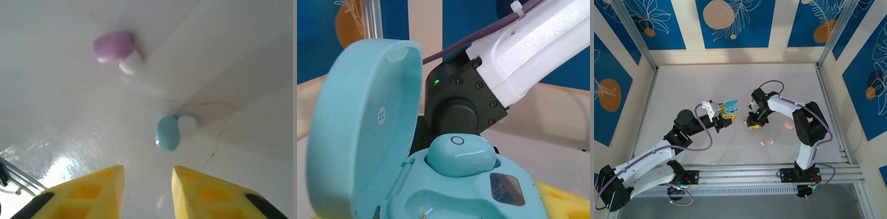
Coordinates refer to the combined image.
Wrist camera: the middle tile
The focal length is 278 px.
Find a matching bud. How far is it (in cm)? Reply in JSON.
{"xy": [460, 155], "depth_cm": 7.9}
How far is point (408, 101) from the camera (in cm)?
9.3
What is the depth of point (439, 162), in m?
0.078
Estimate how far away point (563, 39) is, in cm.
22.9
